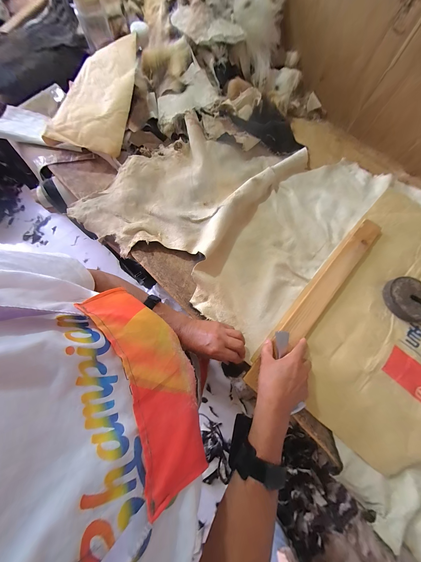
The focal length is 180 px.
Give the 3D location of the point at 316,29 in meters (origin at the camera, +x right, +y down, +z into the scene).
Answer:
(0.277, -0.655, 0.469)

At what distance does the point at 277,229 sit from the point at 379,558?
1283mm

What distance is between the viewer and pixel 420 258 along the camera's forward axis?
422 millimetres

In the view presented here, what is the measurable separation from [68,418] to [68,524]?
0.184ft

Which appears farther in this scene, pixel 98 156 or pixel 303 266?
pixel 98 156

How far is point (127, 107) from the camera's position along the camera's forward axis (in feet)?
1.535

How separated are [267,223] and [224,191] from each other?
0.142m

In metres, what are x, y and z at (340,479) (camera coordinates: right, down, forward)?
(0.230, 0.350, 0.318)

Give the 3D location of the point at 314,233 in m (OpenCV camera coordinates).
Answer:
(0.260, -0.118, 0.448)

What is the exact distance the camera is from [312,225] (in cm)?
45.3

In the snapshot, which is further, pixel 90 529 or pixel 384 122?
pixel 384 122

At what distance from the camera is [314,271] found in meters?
0.424

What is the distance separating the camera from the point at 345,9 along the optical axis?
1.379ft

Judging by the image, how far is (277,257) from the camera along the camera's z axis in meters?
0.422

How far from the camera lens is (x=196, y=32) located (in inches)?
18.54

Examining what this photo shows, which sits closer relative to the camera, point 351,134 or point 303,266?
point 303,266

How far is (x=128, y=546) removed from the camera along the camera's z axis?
0.389ft

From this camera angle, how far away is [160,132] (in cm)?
50.3

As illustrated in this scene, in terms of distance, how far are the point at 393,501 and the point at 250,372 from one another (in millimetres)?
288

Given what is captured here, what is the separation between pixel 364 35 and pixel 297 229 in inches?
18.96

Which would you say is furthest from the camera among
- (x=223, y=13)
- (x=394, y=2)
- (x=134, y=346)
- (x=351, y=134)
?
(x=351, y=134)

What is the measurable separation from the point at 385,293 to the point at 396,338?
0.320 feet

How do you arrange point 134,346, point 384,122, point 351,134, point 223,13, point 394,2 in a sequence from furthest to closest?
point 351,134 → point 384,122 → point 223,13 → point 394,2 → point 134,346
